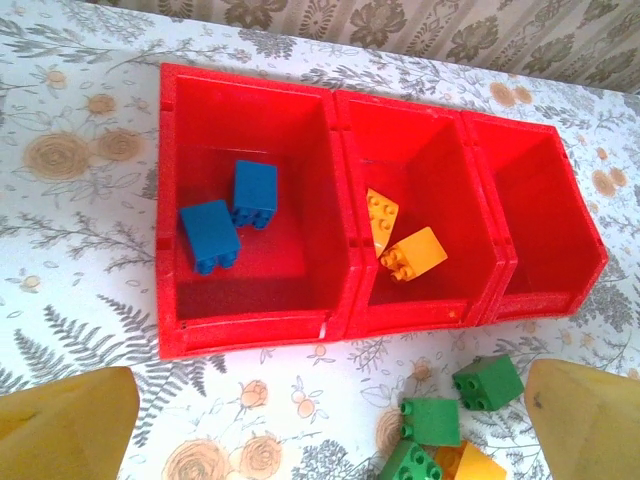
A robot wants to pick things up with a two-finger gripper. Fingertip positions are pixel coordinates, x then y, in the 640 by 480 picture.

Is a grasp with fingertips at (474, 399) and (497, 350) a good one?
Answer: No

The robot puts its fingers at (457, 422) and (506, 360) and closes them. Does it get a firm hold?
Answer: Yes

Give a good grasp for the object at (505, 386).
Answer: [[464, 353], [494, 414]]

